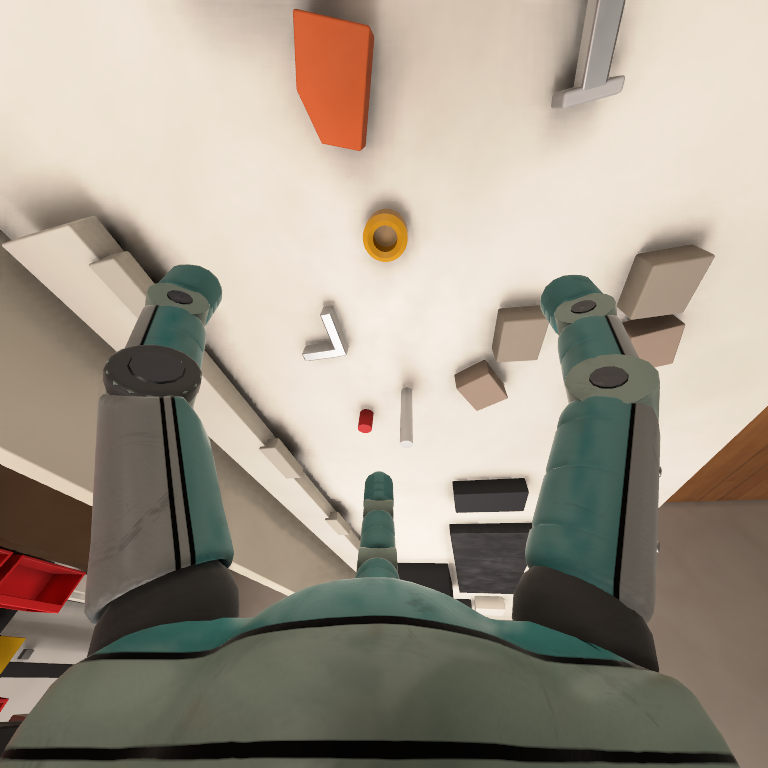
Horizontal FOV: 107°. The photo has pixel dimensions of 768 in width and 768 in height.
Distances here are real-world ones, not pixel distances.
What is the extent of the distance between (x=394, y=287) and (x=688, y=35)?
0.243 metres

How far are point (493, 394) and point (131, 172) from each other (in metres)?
0.422

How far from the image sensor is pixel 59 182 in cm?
24.9

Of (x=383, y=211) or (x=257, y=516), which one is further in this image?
(x=257, y=516)

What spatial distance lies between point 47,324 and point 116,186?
0.587 ft

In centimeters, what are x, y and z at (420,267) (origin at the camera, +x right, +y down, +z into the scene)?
(3.6, -11.6, 28.2)

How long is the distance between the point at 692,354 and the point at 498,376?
0.218 meters

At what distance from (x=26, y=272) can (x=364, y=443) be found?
457 millimetres

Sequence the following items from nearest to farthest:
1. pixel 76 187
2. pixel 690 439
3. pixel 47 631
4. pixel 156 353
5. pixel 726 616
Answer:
1. pixel 156 353
2. pixel 76 187
3. pixel 690 439
4. pixel 47 631
5. pixel 726 616

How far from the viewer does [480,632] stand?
2.8cm

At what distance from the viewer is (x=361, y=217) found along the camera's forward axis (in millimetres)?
254

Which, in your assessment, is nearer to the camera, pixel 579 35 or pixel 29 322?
pixel 579 35

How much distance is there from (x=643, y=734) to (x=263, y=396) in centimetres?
45.6

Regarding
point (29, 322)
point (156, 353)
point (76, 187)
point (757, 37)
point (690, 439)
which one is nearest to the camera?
point (156, 353)

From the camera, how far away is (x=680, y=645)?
1.870 m

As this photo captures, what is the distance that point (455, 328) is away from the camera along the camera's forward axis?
32.8 cm

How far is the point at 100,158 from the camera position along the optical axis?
235mm

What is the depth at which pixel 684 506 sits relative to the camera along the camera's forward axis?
240.5cm

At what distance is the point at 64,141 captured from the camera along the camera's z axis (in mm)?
228

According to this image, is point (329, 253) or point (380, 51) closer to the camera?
point (380, 51)

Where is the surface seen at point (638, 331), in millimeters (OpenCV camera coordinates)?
(264, -54, 293)

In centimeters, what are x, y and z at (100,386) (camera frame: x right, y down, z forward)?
(-34.9, 0.3, 34.7)

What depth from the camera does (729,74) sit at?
0.183 meters
